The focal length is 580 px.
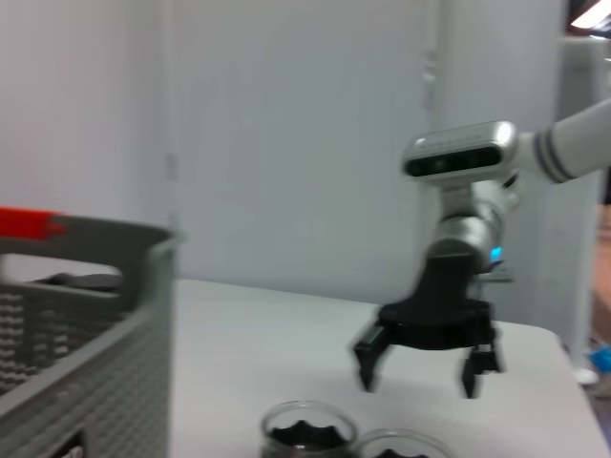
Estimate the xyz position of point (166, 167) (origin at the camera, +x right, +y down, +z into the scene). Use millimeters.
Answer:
(-209, -103, 917)

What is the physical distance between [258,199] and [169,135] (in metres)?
0.171

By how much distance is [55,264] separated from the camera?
70.1 centimetres

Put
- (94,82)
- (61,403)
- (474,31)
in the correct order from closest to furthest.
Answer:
(61,403) < (94,82) < (474,31)

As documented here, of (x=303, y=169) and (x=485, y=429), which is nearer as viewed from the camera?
(x=485, y=429)

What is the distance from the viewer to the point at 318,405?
580 millimetres

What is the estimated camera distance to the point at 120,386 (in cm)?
34.7

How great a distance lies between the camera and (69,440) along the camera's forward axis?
0.980 ft

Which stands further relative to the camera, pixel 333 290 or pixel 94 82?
pixel 333 290

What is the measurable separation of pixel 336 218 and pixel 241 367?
33.3cm

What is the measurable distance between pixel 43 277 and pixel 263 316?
0.954 feet

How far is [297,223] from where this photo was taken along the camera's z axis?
92.7 cm

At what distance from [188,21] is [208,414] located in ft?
1.962

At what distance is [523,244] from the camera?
0.931 meters

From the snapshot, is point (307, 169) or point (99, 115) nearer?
point (99, 115)

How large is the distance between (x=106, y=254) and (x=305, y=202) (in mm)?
489

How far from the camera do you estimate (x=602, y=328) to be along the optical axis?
2384mm

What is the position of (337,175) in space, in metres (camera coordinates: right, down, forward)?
(0.059, -0.090, 0.897)

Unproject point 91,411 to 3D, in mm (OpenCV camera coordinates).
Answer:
(-112, 96, 316)

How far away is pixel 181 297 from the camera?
88.9cm

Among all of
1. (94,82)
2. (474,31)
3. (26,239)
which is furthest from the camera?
(474,31)

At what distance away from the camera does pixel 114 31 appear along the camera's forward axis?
0.742 meters

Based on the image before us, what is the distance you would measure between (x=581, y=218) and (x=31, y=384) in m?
1.461
